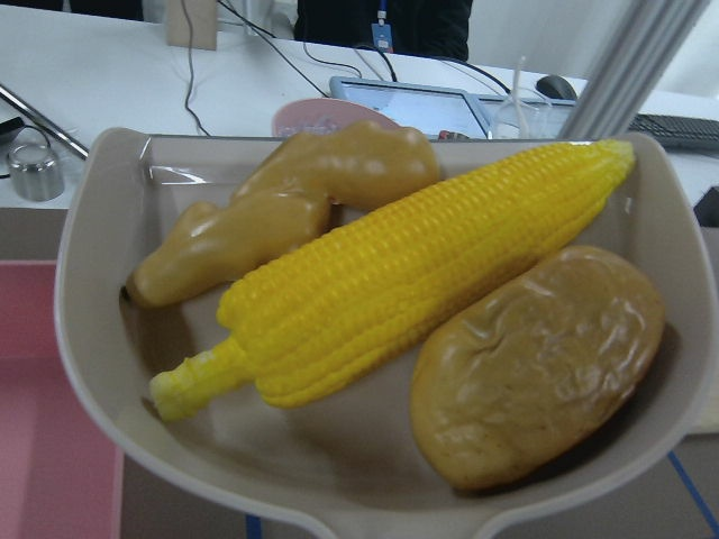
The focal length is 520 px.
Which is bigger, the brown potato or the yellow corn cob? The yellow corn cob
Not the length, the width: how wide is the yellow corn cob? Roughly 1.8 inches
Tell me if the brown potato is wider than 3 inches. No
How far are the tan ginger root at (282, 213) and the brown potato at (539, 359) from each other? Roughly 4.1 inches
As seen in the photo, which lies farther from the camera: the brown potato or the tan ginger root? The tan ginger root
